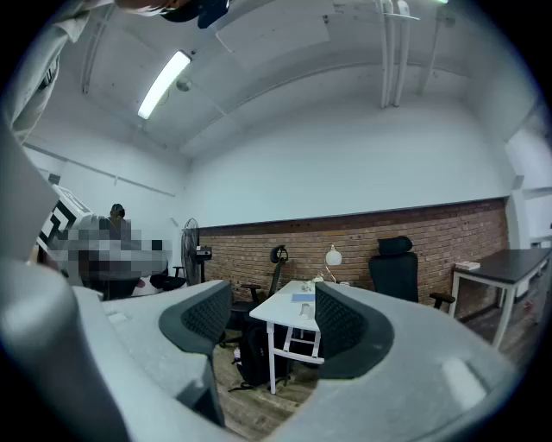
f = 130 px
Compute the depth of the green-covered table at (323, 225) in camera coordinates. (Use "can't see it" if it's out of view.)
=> can't see it
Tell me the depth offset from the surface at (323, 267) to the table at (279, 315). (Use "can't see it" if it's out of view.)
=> -0.64 metres
